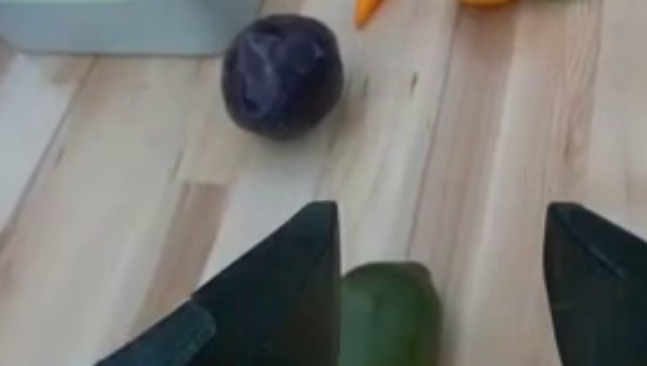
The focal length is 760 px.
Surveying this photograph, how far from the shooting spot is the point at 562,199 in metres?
0.342

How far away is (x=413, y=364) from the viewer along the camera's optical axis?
0.293 metres

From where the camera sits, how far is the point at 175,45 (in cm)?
44.9

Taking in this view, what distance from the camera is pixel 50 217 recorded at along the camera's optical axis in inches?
16.84

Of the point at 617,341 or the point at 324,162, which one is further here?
the point at 324,162

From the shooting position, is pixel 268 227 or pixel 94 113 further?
pixel 94 113

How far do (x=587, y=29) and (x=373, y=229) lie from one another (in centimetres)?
15.4

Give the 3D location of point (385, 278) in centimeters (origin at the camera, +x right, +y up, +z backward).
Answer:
(2.5, -3.8, -30.6)

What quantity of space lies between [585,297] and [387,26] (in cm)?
35.1

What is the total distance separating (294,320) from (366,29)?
367mm

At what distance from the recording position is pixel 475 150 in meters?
0.368

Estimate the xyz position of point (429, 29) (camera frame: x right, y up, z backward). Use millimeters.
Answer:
(60, 86, -414)

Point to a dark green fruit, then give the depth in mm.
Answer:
(382,348), 293 mm

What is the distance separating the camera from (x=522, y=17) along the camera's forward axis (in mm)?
399

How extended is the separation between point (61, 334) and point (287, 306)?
342 millimetres

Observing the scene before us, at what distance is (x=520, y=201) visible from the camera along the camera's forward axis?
347mm

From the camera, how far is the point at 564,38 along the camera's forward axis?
384 millimetres

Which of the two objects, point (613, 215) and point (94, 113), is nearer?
point (613, 215)
